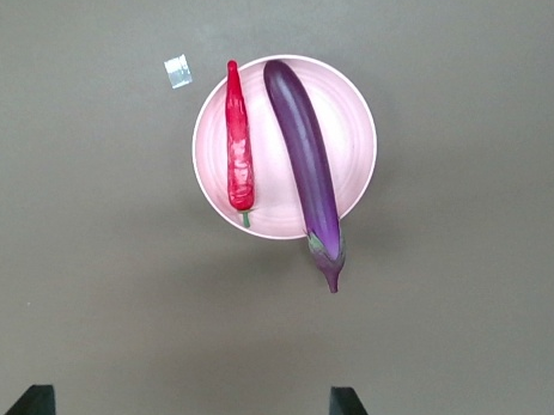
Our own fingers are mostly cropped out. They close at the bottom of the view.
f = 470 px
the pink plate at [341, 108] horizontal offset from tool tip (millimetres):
137 right
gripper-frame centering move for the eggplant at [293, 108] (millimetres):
80 right, then 149 up
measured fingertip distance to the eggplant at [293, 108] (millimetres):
358
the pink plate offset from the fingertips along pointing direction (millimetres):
350
